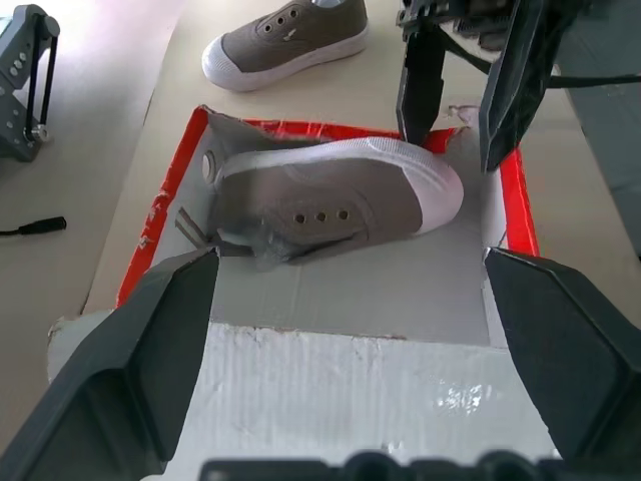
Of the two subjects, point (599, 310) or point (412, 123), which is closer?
point (599, 310)

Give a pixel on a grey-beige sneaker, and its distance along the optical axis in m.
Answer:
(337, 190), 0.242 m

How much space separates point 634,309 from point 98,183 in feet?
1.349

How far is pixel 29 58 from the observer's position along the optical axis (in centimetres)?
35.8

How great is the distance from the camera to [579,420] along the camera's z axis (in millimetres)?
68

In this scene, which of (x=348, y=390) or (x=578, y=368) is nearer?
(x=578, y=368)

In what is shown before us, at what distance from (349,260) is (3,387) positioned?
250mm

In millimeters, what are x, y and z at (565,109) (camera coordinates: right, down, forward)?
(201, -110, 318)

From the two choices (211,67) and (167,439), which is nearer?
(167,439)

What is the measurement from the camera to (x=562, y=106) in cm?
32.0

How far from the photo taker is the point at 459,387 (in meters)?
0.165

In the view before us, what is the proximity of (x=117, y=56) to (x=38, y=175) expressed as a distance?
0.166 meters

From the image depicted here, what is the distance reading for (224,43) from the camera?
1.206 feet

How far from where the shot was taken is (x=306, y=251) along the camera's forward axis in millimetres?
270

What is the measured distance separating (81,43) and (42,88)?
0.107 meters

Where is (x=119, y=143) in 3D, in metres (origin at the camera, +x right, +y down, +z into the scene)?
(-0.186, -0.092, 0.362)

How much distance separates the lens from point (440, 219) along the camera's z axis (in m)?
0.255

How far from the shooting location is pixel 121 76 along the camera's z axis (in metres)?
0.409
